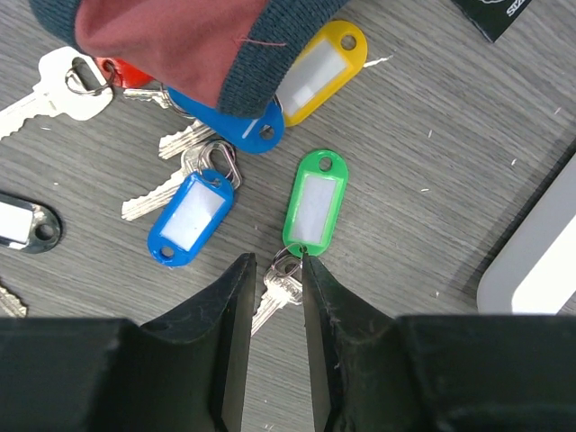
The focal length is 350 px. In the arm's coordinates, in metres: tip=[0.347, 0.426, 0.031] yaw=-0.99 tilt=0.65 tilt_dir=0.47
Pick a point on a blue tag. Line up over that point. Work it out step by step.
Blue tag: at (202, 202)
Spot straight below the gripper: (276, 253)
Gap right in the image ≈ -0.031 m
Gap up in the image ≈ 0.025 m
Image right, in the arm's axes = (cos(yaw), sin(yaw)) = (cos(-0.99), sin(-0.99)) = (0.549, -0.836)
Image up, in the arm's axes = (-sin(yaw), cos(yaw)) = (0.836, 0.549)
Move = gap right × image right + gap up × image up = -0.031 × (0.549, -0.836) + 0.025 × (0.836, 0.549) = (0.004, 0.040) m
New position = tip + move = (0.347, 0.426) + (0.004, 0.040) = (0.351, 0.466) m
Distance to move = √(0.004² + 0.040²) = 0.040 m
Lined up already (within 0.02 m)? 0.040 ≥ 0.02, so no
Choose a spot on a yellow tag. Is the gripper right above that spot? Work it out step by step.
Yellow tag: at (330, 60)
Spot straight below the gripper: (276, 253)
Gap right in the image ≈ 0.020 m
Gap up in the image ≈ 0.080 m
Image right, in the arm's axes = (cos(yaw), sin(yaw)) = (cos(-0.99), sin(-0.99)) = (0.549, -0.836)
Image up, in the arm's axes = (-sin(yaw), cos(yaw)) = (0.836, 0.549)
Move = gap right × image right + gap up × image up = 0.020 × (0.549, -0.836) + 0.080 × (0.836, 0.549) = (0.078, 0.027) m
New position = tip + move = (0.347, 0.426) + (0.078, 0.027) = (0.425, 0.453) m
Distance to move = √(0.078² + 0.027²) = 0.083 m
Lined up (within 0.02 m)? 0.083 ≥ 0.02, so no
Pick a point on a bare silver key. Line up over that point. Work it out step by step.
Bare silver key: at (50, 99)
Spot straight below the gripper: (276, 253)
Gap right in the image ≈ -0.087 m
Gap up in the image ≈ 0.066 m
Image right, in the arm's axes = (cos(yaw), sin(yaw)) = (cos(-0.99), sin(-0.99)) = (0.549, -0.836)
Image up, in the arm's axes = (-sin(yaw), cos(yaw)) = (0.836, 0.549)
Move = gap right × image right + gap up × image up = -0.087 × (0.549, -0.836) + 0.066 × (0.836, 0.549) = (0.007, 0.109) m
New position = tip + move = (0.347, 0.426) + (0.007, 0.109) = (0.354, 0.535) m
Distance to move = √(0.007² + 0.109²) = 0.109 m
Lined up already (within 0.02 m)? 0.109 ≥ 0.02, so no
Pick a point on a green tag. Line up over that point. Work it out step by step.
Green tag: at (320, 182)
Spot straight below the gripper: (276, 253)
Gap right in the image ≈ 0.019 m
Gap up in the image ≈ 0.033 m
Image right, in the arm's axes = (cos(yaw), sin(yaw)) = (cos(-0.99), sin(-0.99)) = (0.549, -0.836)
Image up, in the arm's axes = (-sin(yaw), cos(yaw)) = (0.836, 0.549)
Move = gap right × image right + gap up × image up = 0.019 × (0.549, -0.836) + 0.033 × (0.836, 0.549) = (0.038, 0.002) m
New position = tip + move = (0.347, 0.426) + (0.038, 0.002) = (0.385, 0.428) m
Distance to move = √(0.038² + 0.002²) = 0.038 m
Lined up already (within 0.02 m)? 0.038 ≥ 0.02, so no
